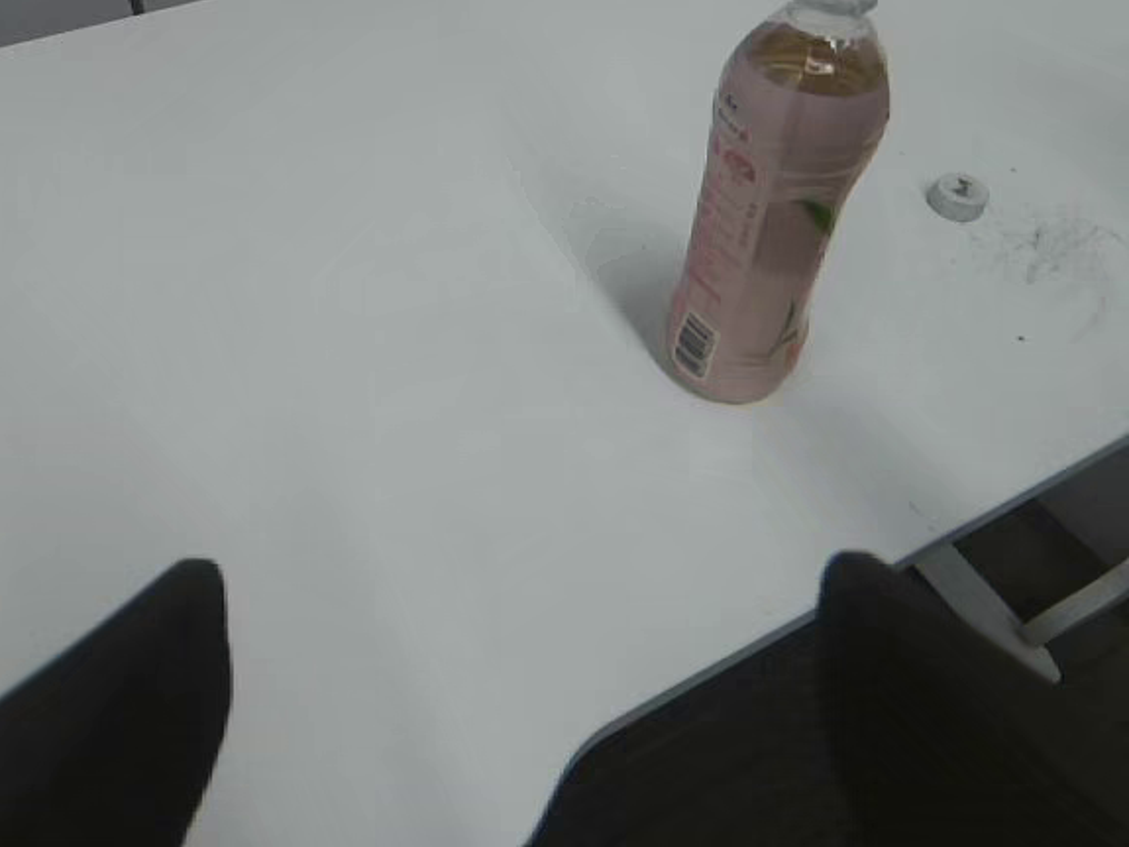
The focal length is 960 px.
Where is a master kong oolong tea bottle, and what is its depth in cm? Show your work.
Pixel: (766, 217)
Edges: (709, 137), (850, 191)
Apparent size = sqrt((850 - 709)^2 + (191 - 137)^2) = 151 px
True size: about 5.6 cm
Distance from the camera = focal length * true size / apparent size = 960 * 5.6 / 151 = 35.6 cm
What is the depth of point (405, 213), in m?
0.560
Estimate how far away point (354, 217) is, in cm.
55.7
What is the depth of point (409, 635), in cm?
39.0
